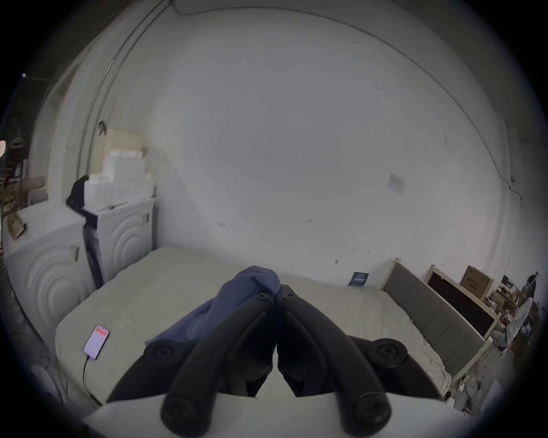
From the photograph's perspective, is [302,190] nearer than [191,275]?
No

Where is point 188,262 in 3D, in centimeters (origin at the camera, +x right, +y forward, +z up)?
(-59.5, 100.7, -29.9)

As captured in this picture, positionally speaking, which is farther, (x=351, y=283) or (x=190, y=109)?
(x=351, y=283)

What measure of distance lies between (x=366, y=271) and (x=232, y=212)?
4.225 ft

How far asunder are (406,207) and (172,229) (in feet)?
6.862

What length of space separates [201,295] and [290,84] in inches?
61.41

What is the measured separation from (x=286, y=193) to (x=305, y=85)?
88.9 centimetres

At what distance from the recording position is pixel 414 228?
1213 millimetres

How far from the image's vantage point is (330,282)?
1315 mm

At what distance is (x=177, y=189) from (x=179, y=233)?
0.376 m

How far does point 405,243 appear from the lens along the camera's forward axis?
124.5cm

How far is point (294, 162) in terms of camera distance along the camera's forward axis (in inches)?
43.68

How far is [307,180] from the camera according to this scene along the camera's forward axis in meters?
1.136

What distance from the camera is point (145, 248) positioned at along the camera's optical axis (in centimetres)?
102.9

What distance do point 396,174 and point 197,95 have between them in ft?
5.895

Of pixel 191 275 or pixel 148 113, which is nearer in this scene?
pixel 191 275

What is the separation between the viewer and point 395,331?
0.683 meters

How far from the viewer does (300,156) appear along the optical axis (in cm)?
109.9

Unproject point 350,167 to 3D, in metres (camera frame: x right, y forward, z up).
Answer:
(0.575, 1.109, 0.397)

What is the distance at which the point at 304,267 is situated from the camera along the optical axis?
1280mm

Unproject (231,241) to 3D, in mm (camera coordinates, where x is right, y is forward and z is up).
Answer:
(-335, 1231, -172)
